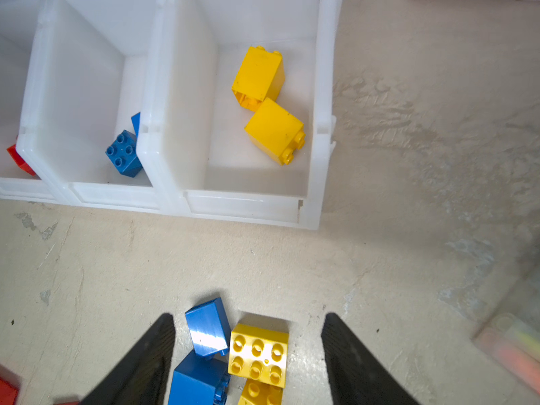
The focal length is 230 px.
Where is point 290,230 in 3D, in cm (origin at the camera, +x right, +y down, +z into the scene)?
(1.8, 2.4, 21.3)

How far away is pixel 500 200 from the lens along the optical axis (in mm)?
192

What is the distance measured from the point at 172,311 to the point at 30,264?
0.203 metres

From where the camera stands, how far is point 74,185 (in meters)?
0.200

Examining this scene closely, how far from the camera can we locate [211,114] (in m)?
0.226

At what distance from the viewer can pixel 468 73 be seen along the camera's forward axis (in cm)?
20.2

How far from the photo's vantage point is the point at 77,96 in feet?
0.664

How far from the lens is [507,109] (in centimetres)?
19.6

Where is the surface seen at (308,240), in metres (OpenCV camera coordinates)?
(0.033, 0.032, 0.210)

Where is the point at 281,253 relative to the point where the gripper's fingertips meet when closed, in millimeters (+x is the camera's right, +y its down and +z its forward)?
(20, -5, 118)

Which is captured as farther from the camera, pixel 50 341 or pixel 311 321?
pixel 50 341

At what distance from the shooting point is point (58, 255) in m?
0.251

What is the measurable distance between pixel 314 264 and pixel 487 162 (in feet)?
0.505

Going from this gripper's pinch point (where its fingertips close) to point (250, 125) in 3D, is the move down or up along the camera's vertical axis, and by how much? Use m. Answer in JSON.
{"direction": "up", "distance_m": 0.110}

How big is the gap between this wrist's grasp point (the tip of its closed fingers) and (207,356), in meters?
0.146

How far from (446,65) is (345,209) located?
140 mm

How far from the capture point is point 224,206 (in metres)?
0.183

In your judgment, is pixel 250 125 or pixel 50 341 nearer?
pixel 250 125

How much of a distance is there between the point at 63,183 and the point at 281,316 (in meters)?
0.233

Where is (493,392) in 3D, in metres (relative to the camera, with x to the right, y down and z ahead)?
(0.159, 0.127, 0.182)

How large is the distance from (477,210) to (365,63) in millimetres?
146

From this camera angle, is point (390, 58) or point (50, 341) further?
point (50, 341)

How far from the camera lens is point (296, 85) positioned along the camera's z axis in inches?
8.69

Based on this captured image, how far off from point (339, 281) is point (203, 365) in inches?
5.50

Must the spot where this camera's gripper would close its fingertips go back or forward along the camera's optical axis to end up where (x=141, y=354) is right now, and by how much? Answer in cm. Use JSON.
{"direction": "back", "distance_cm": 2.6}
